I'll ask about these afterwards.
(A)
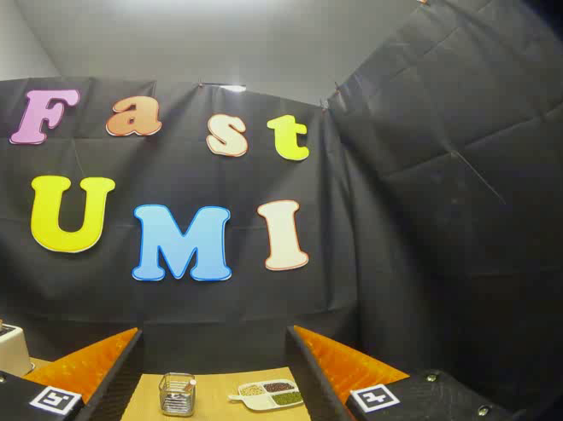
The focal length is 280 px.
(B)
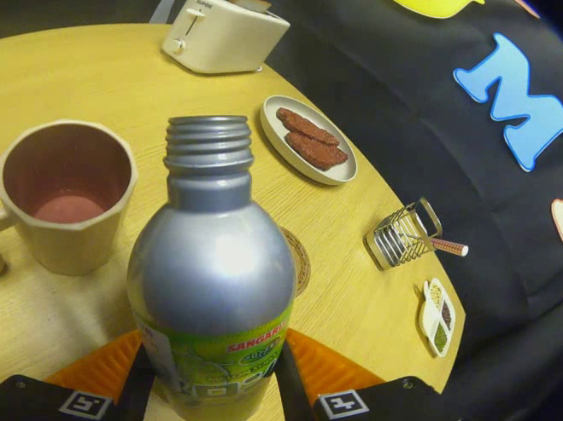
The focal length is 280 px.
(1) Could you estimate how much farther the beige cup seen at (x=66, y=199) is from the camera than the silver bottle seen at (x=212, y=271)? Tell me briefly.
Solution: The beige cup seen at (x=66, y=199) is farther by 98 millimetres.
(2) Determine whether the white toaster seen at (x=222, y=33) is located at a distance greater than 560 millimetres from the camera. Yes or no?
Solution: no
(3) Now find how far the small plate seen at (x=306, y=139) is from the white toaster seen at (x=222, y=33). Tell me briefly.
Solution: Close to 236 millimetres.
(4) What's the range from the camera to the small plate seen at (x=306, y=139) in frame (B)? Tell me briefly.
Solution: I'd say 425 millimetres.
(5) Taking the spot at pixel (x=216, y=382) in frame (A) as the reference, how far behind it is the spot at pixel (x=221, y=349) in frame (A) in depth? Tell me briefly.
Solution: Estimated 155 millimetres.
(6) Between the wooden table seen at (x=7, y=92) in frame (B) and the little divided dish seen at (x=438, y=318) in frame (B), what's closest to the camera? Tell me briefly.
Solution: The wooden table, it seems.
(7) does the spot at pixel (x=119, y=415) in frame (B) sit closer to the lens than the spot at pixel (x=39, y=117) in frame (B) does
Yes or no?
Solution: yes
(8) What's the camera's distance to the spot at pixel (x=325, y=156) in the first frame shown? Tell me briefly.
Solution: Approximately 1106 millimetres.
